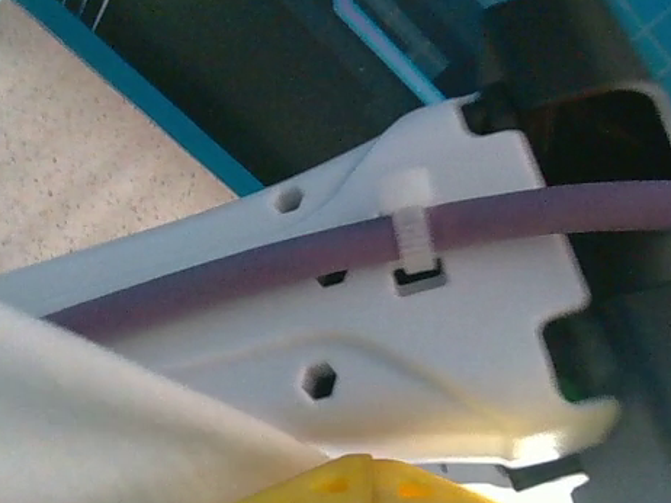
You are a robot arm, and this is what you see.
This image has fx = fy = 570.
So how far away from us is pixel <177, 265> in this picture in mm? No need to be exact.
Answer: approx. 104mm
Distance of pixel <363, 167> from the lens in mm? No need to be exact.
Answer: approx. 101mm
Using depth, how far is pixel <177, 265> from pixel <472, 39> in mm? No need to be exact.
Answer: approx. 453mm
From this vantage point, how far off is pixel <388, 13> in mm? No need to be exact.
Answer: approx. 501mm
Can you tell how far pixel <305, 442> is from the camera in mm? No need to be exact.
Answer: approx. 90mm
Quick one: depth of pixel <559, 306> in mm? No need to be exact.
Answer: approx. 81mm
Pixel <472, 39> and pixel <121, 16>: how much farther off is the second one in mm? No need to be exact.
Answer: approx. 101mm
